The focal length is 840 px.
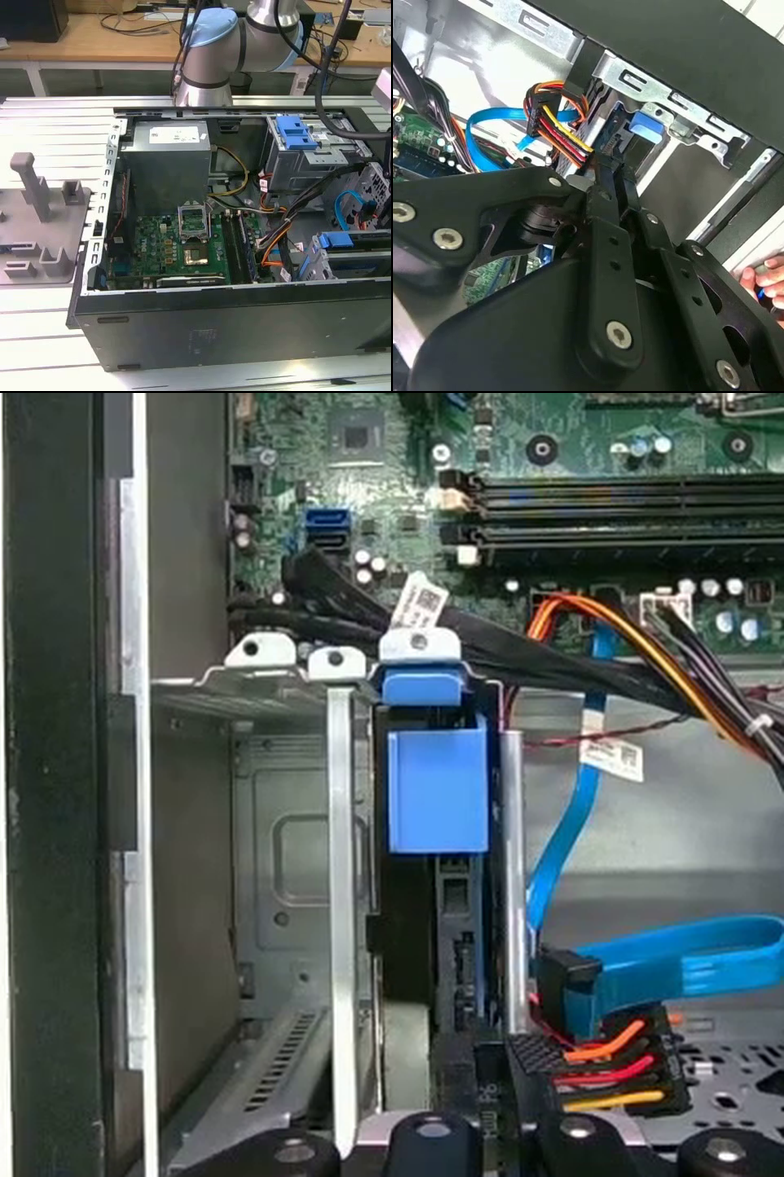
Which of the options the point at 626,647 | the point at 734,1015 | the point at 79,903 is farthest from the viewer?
the point at 734,1015

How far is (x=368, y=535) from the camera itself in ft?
1.050

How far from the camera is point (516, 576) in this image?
1.033 feet

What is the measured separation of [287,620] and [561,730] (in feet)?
0.372

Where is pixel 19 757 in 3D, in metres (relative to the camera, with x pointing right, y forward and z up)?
(-0.073, 0.169, 0.006)

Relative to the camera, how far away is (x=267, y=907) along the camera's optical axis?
337mm

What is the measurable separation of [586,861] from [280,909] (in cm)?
12.4

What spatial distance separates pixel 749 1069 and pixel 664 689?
0.143 meters

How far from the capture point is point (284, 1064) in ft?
0.883

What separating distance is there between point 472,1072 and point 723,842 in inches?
7.78

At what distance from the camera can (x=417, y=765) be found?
7.10 inches

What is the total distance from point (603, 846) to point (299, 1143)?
0.810 feet

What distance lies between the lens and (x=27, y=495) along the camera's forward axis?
16.8 centimetres

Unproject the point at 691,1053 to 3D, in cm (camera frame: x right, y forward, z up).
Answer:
(11.4, 31.5, -10.2)

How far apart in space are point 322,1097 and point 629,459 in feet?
0.825

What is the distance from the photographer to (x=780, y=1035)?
1.071ft

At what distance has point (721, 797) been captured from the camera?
33.3 centimetres

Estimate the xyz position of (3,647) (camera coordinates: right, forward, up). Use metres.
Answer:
(-0.077, 0.169, 0.027)

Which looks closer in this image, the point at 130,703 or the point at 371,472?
the point at 130,703

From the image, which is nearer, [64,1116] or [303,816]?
[64,1116]

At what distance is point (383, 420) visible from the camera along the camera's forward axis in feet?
1.047

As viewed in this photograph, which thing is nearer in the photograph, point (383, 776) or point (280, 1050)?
point (383, 776)

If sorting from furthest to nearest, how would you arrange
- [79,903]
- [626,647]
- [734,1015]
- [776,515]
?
[734,1015] > [776,515] > [626,647] > [79,903]
